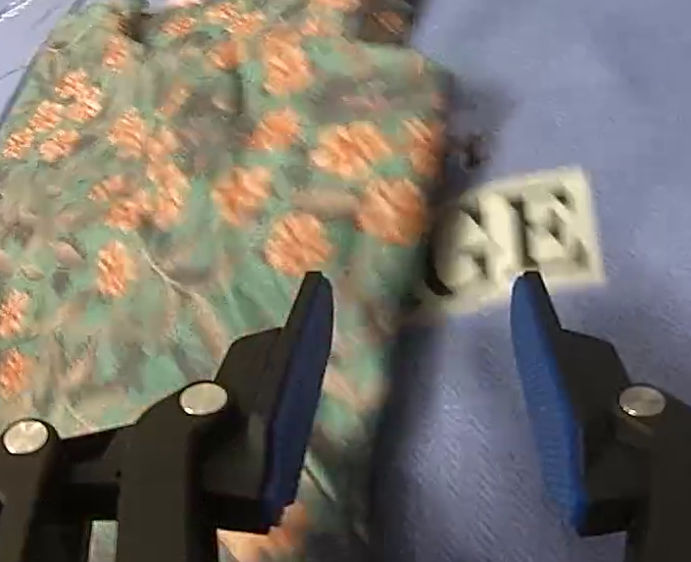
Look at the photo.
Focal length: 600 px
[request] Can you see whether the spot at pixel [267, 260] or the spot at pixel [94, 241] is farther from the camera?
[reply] spot at pixel [94, 241]
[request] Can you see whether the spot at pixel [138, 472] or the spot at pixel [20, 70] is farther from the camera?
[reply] spot at pixel [20, 70]
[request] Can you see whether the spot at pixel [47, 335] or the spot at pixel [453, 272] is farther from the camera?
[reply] spot at pixel [47, 335]
